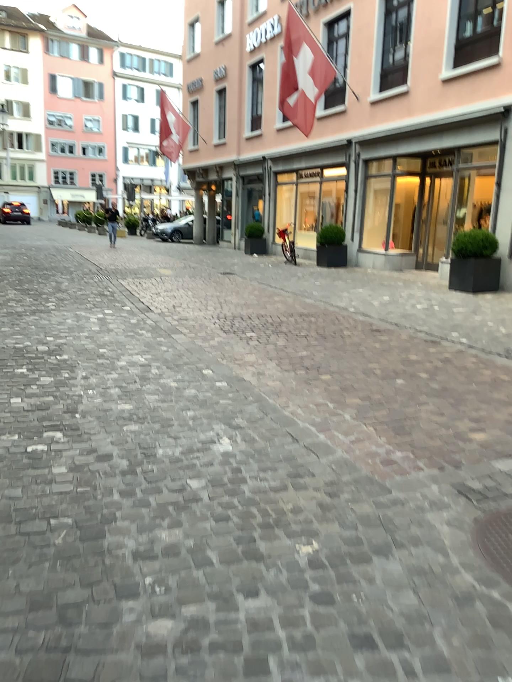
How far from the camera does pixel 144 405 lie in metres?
3.92

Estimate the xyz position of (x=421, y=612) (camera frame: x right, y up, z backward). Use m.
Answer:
(0.56, -0.94, -1.90)

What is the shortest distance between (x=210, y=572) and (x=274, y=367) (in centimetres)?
295

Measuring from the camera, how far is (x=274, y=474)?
2.92 m

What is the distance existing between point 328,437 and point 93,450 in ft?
4.53

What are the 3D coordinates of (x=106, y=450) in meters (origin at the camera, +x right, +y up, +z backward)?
(-0.82, -0.64, -3.12)

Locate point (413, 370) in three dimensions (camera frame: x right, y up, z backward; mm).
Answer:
(1347, -313, -4809)

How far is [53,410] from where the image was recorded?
370 cm

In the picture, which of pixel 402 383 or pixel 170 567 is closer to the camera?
pixel 170 567

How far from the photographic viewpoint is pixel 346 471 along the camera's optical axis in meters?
2.97

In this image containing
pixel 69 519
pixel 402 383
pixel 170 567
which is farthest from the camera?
pixel 402 383

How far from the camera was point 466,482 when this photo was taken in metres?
2.84

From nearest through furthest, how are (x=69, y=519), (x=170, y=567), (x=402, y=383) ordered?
(x=170, y=567) → (x=69, y=519) → (x=402, y=383)

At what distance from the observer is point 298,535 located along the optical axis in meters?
2.33

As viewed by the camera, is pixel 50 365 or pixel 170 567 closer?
pixel 170 567

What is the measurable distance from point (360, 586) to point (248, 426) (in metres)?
1.68

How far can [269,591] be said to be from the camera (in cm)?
196

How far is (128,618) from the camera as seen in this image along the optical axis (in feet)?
5.94

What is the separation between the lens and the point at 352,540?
231 cm

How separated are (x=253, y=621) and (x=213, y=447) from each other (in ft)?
4.86

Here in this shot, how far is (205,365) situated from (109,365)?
821 mm

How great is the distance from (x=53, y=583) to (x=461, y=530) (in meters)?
1.64
